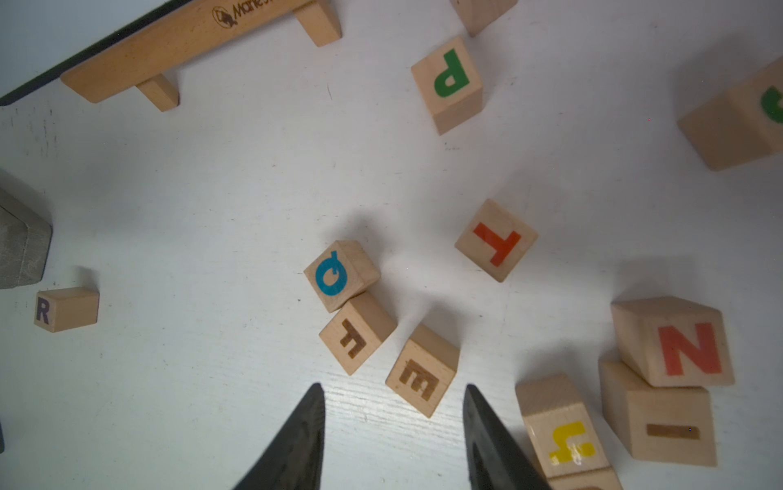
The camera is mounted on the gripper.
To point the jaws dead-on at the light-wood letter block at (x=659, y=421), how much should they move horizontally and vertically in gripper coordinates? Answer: right by 11.4 centimetres, down by 2.9 centimetres
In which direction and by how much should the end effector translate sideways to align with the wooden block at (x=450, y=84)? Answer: right by 2.8 centimetres
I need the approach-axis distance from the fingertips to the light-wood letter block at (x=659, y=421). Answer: 1.2 centimetres
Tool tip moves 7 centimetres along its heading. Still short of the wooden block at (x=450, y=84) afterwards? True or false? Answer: true
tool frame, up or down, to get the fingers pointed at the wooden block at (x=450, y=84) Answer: up
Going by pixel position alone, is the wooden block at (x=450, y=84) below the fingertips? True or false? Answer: false
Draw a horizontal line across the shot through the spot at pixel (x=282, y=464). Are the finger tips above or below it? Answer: above
